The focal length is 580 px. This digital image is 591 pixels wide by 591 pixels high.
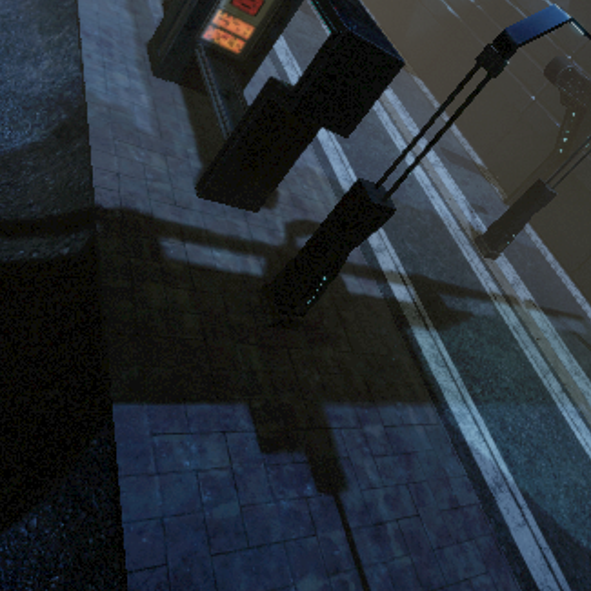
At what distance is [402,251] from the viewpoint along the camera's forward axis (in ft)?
40.7

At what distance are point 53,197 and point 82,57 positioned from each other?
3277mm

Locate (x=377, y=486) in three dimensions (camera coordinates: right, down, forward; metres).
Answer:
(1.12, 2.36, 7.80)

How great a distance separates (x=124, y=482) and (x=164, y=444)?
56 centimetres

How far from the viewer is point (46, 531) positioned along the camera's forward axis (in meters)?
6.28

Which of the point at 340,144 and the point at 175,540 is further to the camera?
the point at 340,144

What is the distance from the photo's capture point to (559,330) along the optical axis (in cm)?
1437

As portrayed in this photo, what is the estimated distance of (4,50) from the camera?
1113 cm

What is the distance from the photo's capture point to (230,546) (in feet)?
20.8

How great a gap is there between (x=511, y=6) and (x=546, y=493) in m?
18.9

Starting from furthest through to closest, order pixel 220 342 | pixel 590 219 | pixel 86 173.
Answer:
1. pixel 590 219
2. pixel 86 173
3. pixel 220 342

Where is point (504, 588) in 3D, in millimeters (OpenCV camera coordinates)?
(2767, 3718, 7817)

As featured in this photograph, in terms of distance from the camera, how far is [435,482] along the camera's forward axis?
839 cm

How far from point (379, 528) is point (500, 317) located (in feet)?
23.1

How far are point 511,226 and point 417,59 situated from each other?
46.7 ft

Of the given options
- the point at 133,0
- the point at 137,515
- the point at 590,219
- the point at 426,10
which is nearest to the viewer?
the point at 137,515

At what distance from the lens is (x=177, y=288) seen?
8.20 m

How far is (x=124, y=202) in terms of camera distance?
28.6ft

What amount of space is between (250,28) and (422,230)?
19.7 ft

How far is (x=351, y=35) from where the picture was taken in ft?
23.5

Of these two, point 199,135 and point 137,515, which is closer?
point 137,515

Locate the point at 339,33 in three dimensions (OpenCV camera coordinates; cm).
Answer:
(58, -349, 731)

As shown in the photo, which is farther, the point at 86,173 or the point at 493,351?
the point at 493,351
